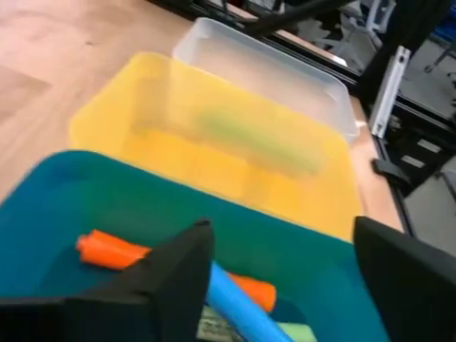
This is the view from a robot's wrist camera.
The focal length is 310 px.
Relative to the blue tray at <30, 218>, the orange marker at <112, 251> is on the right in the image.
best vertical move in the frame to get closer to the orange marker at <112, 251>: down
